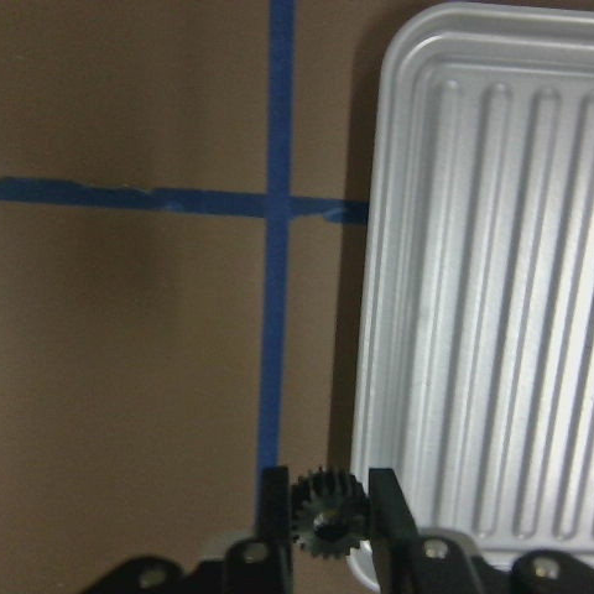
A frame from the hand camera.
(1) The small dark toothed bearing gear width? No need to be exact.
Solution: 2 cm.
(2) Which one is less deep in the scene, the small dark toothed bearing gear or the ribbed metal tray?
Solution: The small dark toothed bearing gear.
